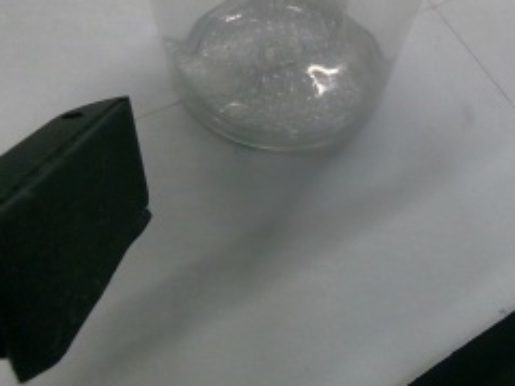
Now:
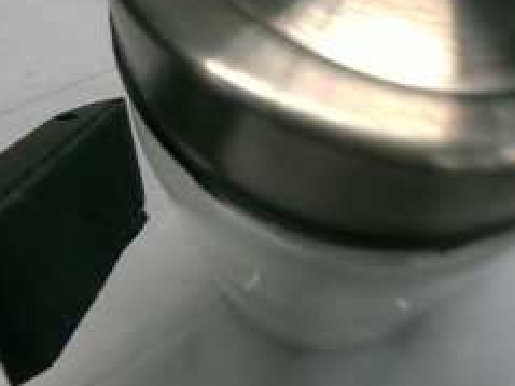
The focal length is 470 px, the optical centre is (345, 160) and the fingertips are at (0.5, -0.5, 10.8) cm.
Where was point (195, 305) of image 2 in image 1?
[153, 103]
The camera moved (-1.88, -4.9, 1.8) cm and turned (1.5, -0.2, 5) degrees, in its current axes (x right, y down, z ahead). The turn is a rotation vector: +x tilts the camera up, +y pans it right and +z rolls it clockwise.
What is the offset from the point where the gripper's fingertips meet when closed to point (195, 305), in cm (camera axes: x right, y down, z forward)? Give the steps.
Match in image 1: (153, 103)
Lens distortion: small
Corrected for the turn = (153, 103) rotated by (-1.5, 0.2, -5) degrees = (152, 132)
Shift in y = 132 - 305 = -173 px
Pixels from centre = 132 - 160 = -28 px
Depth = (focal length × move down - pixels from centre × move ahead) / shift = (470 × (-4.9) - (-28) × 1.8) / (-173) = (-2303 - (-50.4)) / (-173) = -2252.6 / (-173) = 13.0 cm
Right of the camera = (x - centre x) × depth / focal length = (195 - 345) × 13.0 / 470 = -4.1 cm
Down from the camera = (y - centre y) × depth / focal length = (305 - 160) × 13.0 / 470 = 4.0 cm
Offset = (right, down, depth) - fingertips = (-4.1, 4.0, 13.0) - (0.5, -0.5, 10.8) = (-4.6, 4.5, 2.2) cm
Between the fingers? no
